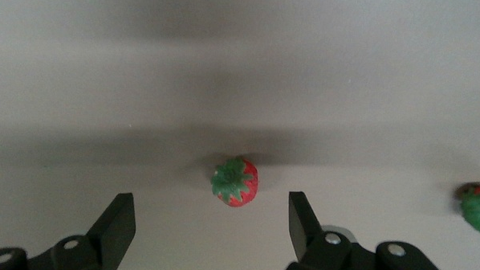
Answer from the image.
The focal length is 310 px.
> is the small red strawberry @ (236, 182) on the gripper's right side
yes
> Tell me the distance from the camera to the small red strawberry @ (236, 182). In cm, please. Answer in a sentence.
The camera sees the small red strawberry @ (236, 182) at a depth of 20.3 cm.
